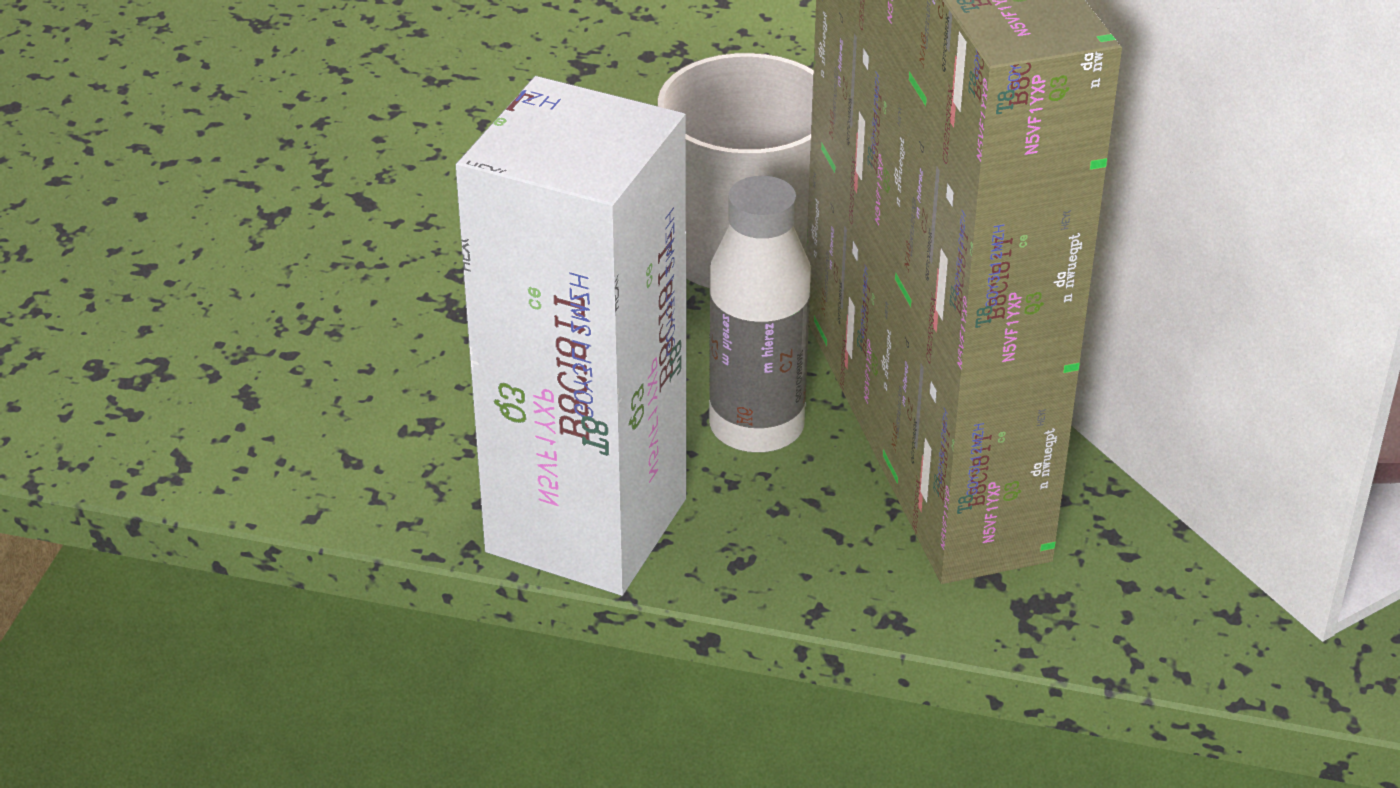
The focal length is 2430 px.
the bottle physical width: 1.8 inches.
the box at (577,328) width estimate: 3.8 inches.
